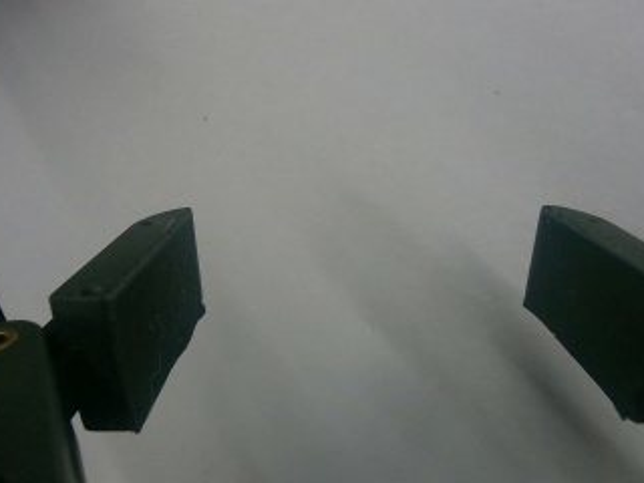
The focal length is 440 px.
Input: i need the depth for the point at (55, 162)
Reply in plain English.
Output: From the lens, the point at (55, 162) is about 19.7 cm away.
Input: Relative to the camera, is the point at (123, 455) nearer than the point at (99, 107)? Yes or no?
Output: Yes
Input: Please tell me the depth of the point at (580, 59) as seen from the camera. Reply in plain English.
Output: The picture puts the point at (580, 59) at a depth of 13.9 cm.
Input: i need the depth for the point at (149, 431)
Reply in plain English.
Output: The z-distance from the camera to the point at (149, 431) is 14.0 cm.
